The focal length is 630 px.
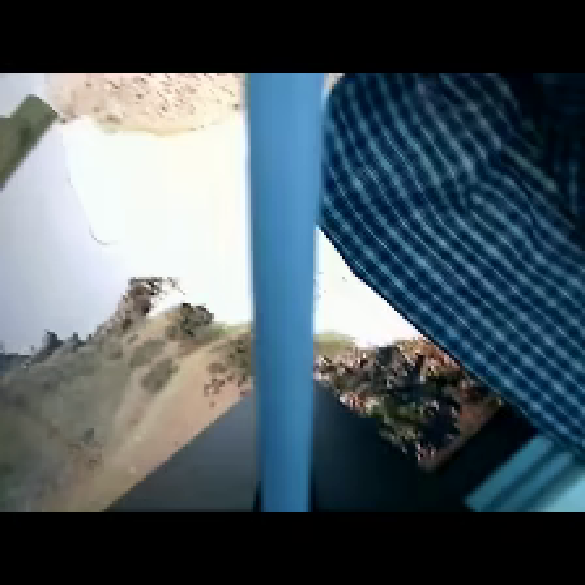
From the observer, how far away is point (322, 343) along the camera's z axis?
1.409 ft

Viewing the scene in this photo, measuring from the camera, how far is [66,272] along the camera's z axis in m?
0.435

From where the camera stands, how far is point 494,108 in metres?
0.368

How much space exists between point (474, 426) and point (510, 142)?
7.68 inches

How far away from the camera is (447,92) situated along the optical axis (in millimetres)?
368

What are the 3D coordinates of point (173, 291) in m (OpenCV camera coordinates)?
(-0.068, -0.008, 0.430)

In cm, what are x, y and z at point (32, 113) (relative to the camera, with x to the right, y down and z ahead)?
(-15.7, -12.3, 40.9)

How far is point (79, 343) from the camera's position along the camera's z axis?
1.464ft

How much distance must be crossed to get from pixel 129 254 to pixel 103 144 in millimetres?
74

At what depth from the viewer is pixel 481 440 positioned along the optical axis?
1.452ft

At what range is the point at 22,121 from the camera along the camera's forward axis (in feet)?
1.344

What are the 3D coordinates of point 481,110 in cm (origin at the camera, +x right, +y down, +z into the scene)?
(12.3, -11.3, 36.9)

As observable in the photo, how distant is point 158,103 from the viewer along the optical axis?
401 millimetres

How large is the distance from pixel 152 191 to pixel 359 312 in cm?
15.9

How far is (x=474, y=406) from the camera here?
437mm

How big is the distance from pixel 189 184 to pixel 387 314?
0.519ft

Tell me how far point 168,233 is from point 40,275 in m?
0.097

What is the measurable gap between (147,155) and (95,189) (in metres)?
0.043
